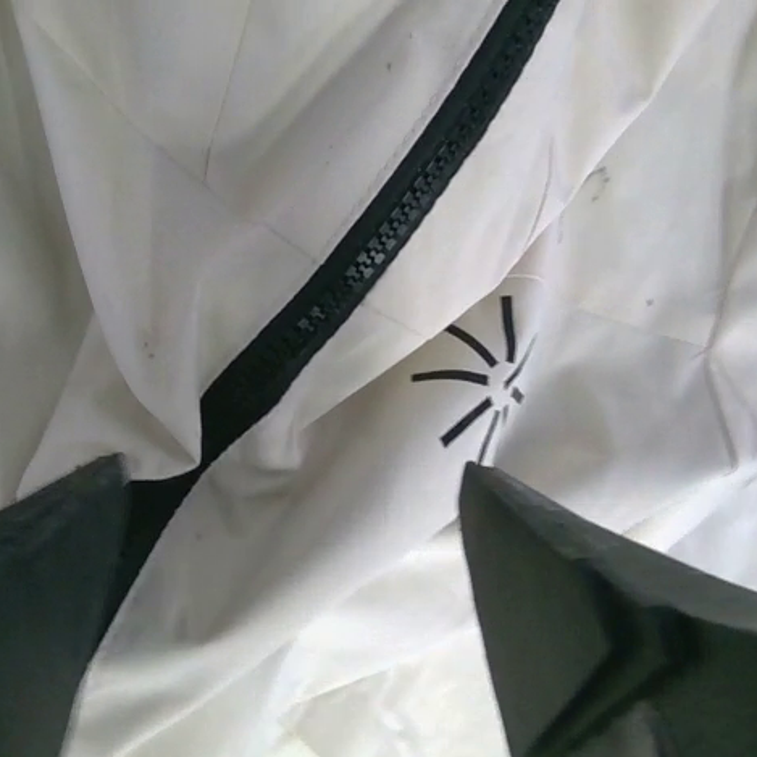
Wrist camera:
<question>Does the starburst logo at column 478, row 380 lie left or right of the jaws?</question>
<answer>Right</answer>
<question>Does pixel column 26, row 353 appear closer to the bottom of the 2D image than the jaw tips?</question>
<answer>No</answer>
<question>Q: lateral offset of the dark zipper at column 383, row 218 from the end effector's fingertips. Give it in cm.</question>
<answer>Right: 1.8cm</answer>
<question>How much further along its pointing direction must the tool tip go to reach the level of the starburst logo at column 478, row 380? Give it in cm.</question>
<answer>3.8cm</answer>
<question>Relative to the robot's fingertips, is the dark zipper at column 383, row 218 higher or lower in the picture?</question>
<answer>Higher</answer>
